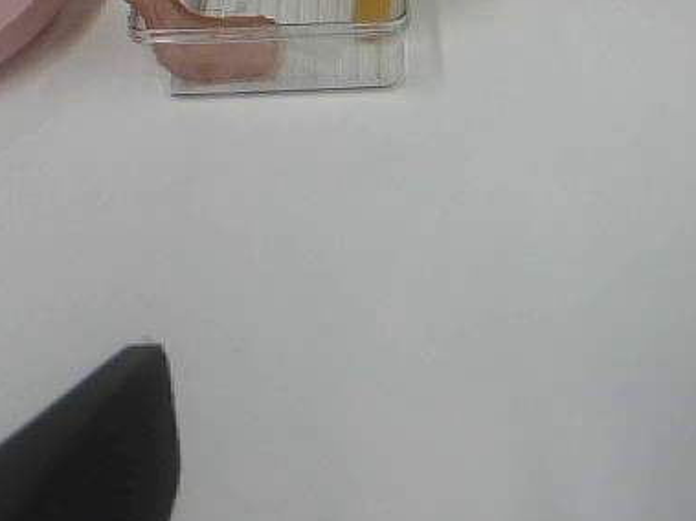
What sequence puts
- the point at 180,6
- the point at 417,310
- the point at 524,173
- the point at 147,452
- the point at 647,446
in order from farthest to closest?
the point at 180,6, the point at 524,173, the point at 417,310, the point at 647,446, the point at 147,452

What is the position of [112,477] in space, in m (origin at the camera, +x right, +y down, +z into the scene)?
(-0.025, 0.023, 0.104)

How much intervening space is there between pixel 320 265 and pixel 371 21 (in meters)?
0.137

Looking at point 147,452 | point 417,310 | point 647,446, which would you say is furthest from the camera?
point 417,310

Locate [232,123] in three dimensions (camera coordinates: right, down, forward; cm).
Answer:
(-5.7, -6.7, 45.4)

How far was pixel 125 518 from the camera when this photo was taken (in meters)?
0.108

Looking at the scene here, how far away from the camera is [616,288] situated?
0.386m

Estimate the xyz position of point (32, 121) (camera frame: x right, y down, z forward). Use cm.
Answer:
(-15.4, -6.9, 46.5)

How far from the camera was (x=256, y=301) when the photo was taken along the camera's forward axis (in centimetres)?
39.8

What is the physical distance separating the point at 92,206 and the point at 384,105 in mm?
144

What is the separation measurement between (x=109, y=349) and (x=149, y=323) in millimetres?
18

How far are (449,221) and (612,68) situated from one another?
128 millimetres

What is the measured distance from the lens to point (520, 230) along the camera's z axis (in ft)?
1.331

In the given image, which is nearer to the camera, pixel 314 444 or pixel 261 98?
pixel 314 444

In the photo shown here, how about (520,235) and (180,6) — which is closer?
(520,235)

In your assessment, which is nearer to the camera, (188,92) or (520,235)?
(520,235)

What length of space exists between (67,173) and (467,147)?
188 millimetres

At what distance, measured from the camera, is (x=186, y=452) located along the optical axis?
0.366 m

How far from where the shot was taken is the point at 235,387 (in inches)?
14.88

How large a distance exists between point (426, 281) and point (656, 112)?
0.487 ft

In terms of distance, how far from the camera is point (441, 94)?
1.489ft

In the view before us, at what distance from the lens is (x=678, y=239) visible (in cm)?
39.7

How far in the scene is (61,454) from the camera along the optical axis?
0.309 ft
